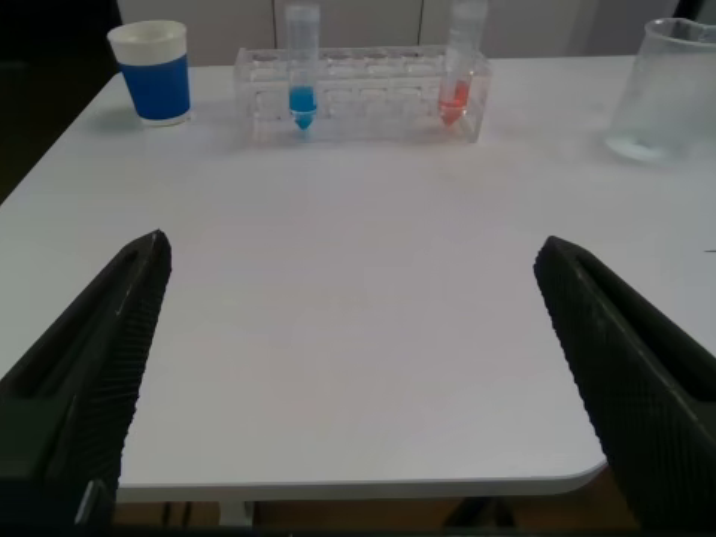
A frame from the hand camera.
Is point [710, 106] more in the foreground than point [255, 440]?
No

depth of point [434, 492]
Looks like 235 millimeters.

Note to self: check how much farther point [299, 191] is from the camera than point [504, 458].
by 172 millimeters

So how far away from us is point [51, 64] in this picture?
Depth: 2768 millimeters.

please estimate depth for point [126, 99]
Maybe 558 millimeters.

